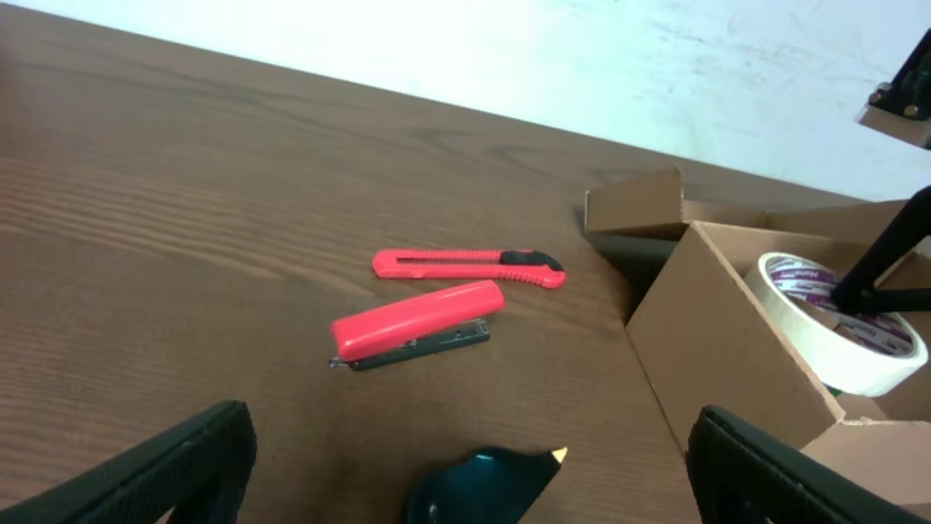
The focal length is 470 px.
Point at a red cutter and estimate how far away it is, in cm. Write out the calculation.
Position in the image: (525, 267)
Endpoints: (374, 259), (563, 270)
Span in the image = sqrt((563 - 374)^2 + (270 - 259)^2) = 189 px
Real span ≈ 14.4 cm
Distance from the camera = focal length * real span / span in the image = 470 * 14.4 / 189 = 35.8 cm
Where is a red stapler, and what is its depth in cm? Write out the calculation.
Position in the image: (396, 334)
Endpoints: (338, 346), (502, 306)
Span in the image = sqrt((502 - 338)^2 + (346 - 306)^2) = 169 px
Real span ≈ 9.9 cm
Distance from the camera = focal length * real span / span in the image = 470 * 9.9 / 169 = 27.5 cm
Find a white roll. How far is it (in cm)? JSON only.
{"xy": [864, 366], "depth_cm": 24.0}
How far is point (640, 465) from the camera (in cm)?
26.8
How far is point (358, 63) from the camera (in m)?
0.566
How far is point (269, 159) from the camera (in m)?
0.415
